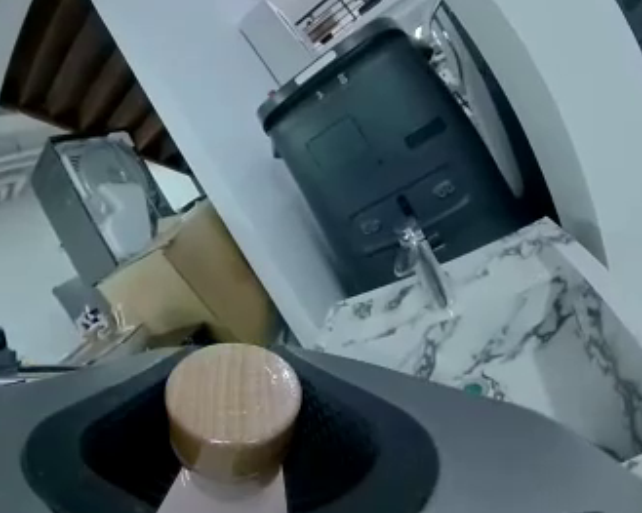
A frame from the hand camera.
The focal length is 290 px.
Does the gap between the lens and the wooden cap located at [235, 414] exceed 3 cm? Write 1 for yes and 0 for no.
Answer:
1
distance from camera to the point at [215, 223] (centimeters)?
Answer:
It's about 94.0 cm away.
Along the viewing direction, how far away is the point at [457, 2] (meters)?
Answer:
Around 0.487 m.
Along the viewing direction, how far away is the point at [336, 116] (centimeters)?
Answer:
I'd estimate 78.8 cm.
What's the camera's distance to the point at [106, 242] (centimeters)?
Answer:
The depth is 126.3 cm.
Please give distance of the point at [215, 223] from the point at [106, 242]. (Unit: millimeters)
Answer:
Roughly 809 mm.
